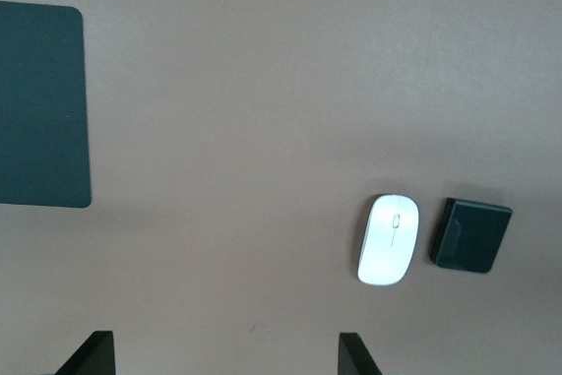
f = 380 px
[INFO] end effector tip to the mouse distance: 318 mm
